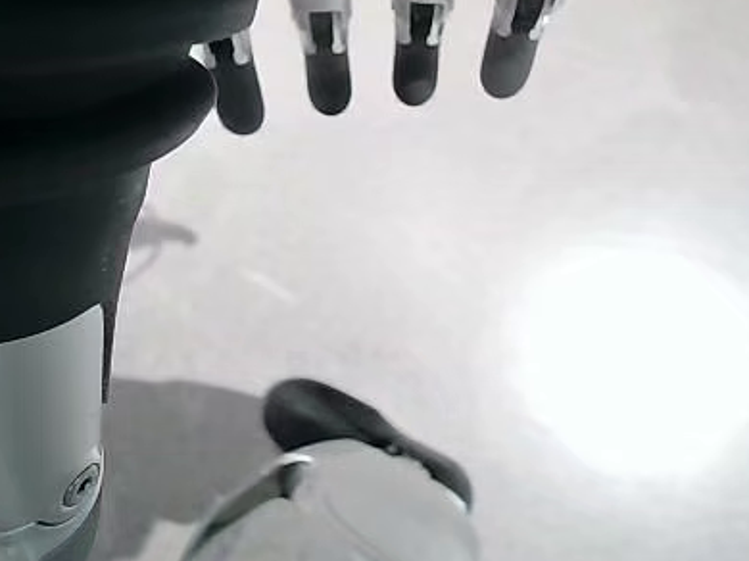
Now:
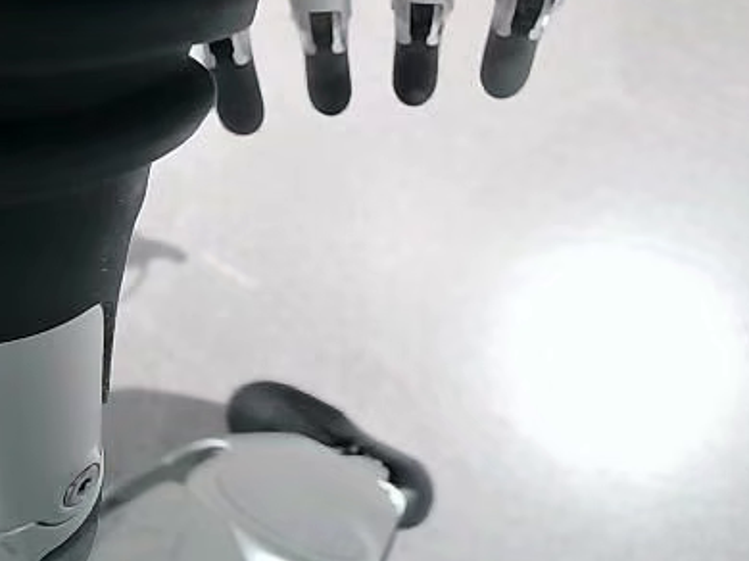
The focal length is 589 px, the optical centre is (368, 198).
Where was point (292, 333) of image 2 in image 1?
[326, 332]
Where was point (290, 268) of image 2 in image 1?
[325, 266]
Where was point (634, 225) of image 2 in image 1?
[679, 231]
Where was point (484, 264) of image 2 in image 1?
[523, 267]
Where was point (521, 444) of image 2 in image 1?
[558, 452]
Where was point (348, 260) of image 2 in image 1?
[383, 259]
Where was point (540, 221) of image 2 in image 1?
[581, 225]
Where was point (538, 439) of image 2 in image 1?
[576, 447]
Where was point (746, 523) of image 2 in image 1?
out of view
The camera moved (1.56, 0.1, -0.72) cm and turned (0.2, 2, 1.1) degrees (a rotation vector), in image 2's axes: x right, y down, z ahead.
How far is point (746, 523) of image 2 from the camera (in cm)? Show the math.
Same point in image 1: out of view, so can't triangulate
Estimated depth ≈ 52.3 cm
